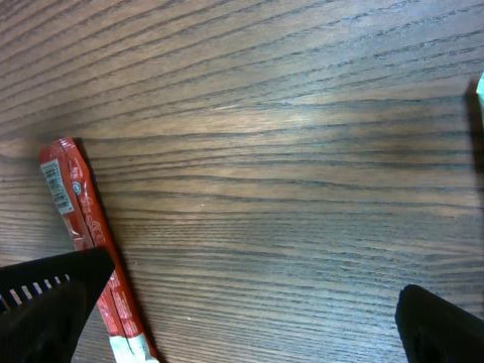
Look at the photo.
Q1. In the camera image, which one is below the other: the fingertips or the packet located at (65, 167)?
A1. the fingertips

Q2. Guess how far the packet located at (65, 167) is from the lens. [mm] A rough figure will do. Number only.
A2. 189

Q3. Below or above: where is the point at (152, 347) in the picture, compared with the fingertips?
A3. below

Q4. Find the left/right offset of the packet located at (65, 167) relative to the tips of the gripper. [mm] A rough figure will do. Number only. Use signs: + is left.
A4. 104

